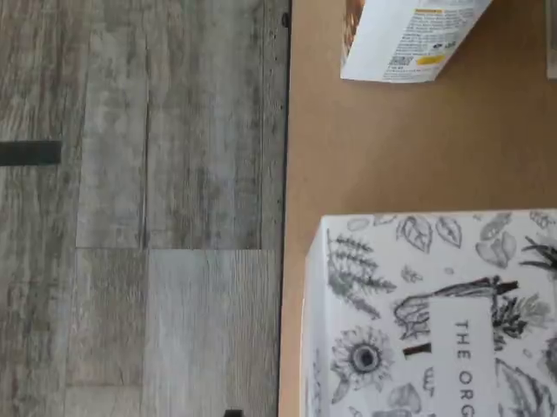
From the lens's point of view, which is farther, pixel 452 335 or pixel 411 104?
pixel 411 104

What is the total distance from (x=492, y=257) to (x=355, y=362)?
0.042m

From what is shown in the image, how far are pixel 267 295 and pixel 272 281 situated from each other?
0.011m

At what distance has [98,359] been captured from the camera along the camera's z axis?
0.374 metres

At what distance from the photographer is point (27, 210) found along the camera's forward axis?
389 millimetres

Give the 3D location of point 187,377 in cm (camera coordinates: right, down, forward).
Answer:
(-7.0, 11.3, 37.3)

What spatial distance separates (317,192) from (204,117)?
0.130 m

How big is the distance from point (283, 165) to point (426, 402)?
0.287 m

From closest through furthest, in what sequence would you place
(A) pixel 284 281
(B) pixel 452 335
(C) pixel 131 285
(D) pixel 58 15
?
(B) pixel 452 335
(A) pixel 284 281
(C) pixel 131 285
(D) pixel 58 15

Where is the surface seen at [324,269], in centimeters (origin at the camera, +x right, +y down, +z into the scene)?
(1.0, 1.3, 13.3)

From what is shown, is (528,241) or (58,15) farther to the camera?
(58,15)

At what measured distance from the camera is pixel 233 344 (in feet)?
1.237

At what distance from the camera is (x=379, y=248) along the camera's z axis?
13.0 centimetres

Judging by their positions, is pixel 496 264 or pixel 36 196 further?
pixel 36 196

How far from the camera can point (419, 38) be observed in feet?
0.868

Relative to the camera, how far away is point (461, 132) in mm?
322

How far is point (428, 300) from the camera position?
12.7cm

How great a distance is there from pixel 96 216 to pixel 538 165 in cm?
30.2

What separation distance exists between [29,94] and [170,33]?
0.116m

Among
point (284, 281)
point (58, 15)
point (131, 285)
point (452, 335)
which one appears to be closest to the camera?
point (452, 335)

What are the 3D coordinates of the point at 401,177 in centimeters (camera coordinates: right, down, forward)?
(7.0, -2.5, 31.9)

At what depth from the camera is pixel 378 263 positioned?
0.425 feet

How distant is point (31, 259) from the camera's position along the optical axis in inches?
15.11
